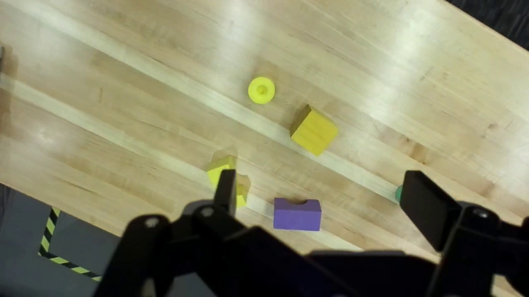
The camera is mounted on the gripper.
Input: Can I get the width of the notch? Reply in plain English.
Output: My estimate is 4.3 centimeters.
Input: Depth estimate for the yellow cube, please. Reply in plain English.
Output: The yellow cube sits about 42.9 centimeters away.
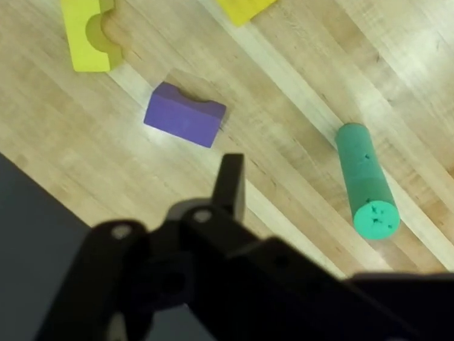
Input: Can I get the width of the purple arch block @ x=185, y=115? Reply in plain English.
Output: My estimate is 4.5 centimeters.
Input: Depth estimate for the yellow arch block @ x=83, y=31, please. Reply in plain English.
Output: The yellow arch block @ x=83, y=31 sits about 43.0 centimeters away.
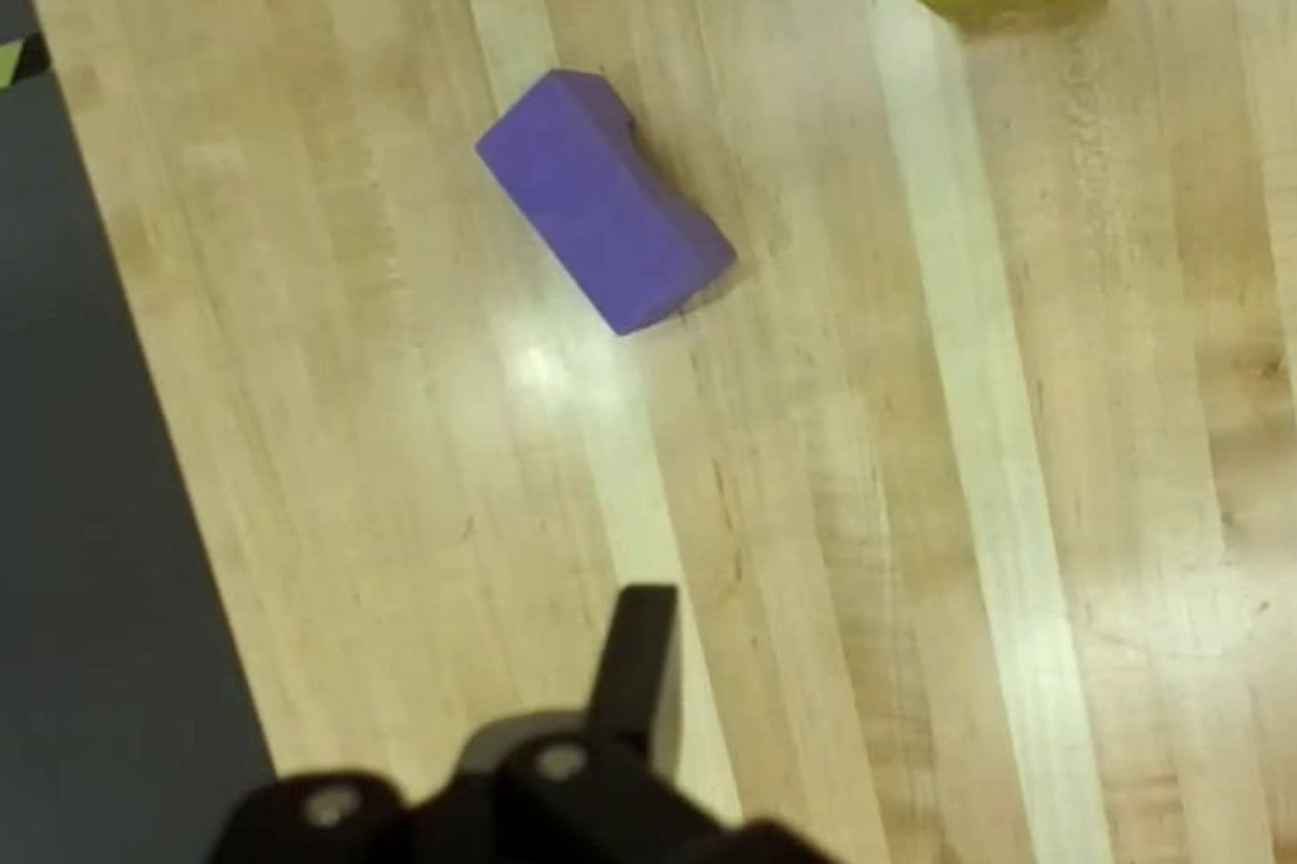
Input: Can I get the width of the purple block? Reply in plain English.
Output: My estimate is 4.2 centimeters.
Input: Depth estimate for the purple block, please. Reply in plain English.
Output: The purple block sits about 38.6 centimeters away.
